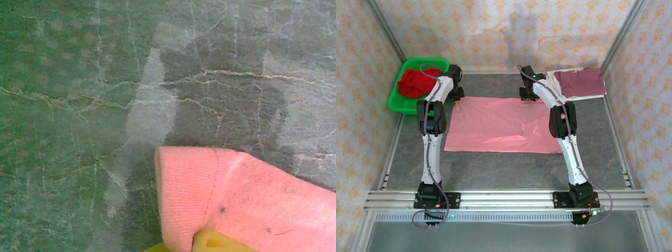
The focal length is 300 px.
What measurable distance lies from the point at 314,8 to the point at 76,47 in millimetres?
67

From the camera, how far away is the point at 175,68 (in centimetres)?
8.6

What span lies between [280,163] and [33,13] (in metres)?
0.09

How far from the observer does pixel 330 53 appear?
0.08 m

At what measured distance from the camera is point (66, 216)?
9.8cm

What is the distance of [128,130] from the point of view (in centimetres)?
9.1

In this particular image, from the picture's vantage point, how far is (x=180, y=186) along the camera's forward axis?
3.16 inches

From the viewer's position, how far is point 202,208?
0.277 feet

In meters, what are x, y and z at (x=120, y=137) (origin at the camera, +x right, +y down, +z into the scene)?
(-0.014, 0.004, 0.092)

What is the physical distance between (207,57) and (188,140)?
0.03 metres

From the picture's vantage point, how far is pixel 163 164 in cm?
8.2

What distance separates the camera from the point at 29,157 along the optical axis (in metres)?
0.10

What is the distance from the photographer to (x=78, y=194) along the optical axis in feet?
0.32

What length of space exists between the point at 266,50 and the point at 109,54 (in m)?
0.04

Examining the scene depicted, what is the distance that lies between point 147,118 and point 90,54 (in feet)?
0.08

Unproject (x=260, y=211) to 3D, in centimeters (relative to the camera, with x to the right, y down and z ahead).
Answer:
(2.8, 2.5, 8.5)

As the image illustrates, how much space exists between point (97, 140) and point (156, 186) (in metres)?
0.02

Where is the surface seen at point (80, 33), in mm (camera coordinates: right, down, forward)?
(-25, -27, 88)
